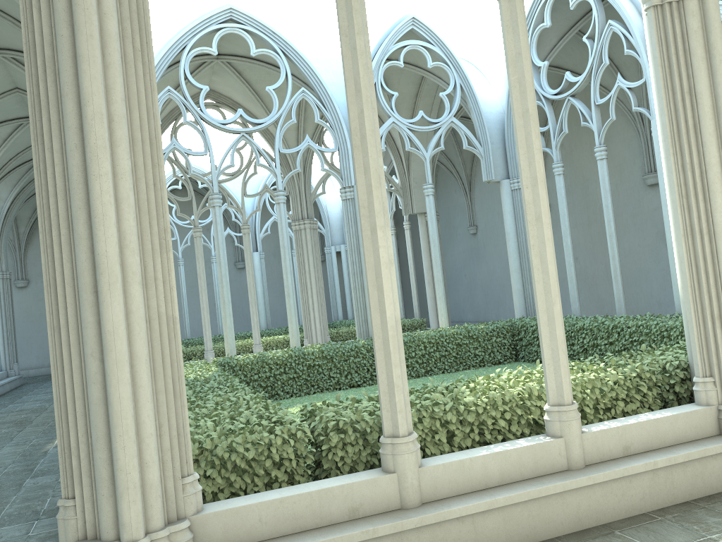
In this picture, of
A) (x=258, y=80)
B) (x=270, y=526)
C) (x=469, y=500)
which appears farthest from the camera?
(x=258, y=80)

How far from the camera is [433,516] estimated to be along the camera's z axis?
3.84m

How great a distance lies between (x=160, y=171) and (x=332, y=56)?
481 inches

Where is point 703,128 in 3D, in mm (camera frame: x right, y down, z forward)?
(2713, -1132, 4956)

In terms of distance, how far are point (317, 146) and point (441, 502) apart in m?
9.87

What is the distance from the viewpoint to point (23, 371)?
26.0m

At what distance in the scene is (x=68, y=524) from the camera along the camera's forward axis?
3383 mm

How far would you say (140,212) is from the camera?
3583 mm

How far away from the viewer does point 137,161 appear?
3.60 m

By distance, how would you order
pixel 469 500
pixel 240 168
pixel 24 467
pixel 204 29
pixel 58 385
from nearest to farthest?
pixel 58 385, pixel 469 500, pixel 24 467, pixel 204 29, pixel 240 168

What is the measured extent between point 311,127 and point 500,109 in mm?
5212

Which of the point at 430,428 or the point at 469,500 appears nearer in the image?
the point at 469,500

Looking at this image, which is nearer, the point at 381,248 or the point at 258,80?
the point at 381,248

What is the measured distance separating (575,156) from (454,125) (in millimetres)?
6272

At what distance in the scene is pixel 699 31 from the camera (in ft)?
16.3

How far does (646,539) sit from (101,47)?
14.5ft

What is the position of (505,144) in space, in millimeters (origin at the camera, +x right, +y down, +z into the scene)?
(3327, -2906, 14359)

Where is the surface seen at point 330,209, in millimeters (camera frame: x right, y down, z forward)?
(-1323, -2632, 26981)

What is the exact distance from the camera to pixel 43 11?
350 centimetres

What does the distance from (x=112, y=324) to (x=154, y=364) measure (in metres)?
0.37

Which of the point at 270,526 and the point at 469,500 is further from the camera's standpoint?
the point at 469,500

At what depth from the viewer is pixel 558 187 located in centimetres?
1286

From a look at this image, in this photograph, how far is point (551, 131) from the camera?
12.9 m
